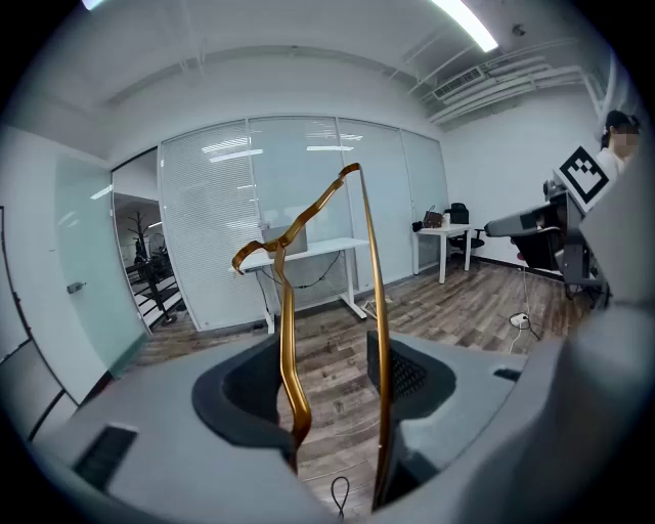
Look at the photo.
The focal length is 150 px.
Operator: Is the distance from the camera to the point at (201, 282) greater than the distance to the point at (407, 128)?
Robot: No
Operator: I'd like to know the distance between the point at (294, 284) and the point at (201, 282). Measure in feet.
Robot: Around 3.6 feet
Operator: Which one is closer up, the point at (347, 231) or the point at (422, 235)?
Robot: The point at (347, 231)
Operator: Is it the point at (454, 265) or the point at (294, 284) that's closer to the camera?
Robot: The point at (294, 284)
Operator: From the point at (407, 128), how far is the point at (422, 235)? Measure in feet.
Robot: Around 6.0 feet
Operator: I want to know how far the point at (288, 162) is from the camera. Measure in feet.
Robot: Around 5.0 feet
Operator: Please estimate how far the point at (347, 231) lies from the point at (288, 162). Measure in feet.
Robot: Around 3.5 feet
